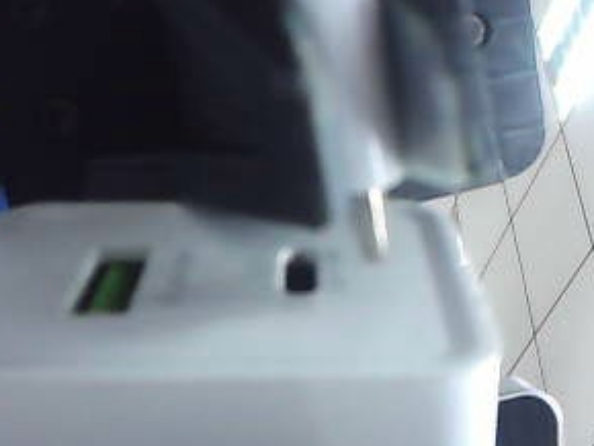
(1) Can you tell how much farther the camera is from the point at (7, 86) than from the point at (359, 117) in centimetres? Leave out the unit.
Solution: 4.9
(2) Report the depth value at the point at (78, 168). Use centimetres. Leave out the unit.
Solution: 13.6
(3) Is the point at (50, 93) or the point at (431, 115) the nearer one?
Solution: point at (431, 115)
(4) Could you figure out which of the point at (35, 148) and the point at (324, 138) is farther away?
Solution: point at (35, 148)
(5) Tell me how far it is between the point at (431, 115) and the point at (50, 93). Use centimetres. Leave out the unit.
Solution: 7.0
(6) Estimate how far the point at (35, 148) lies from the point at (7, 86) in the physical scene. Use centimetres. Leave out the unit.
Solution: 1.0
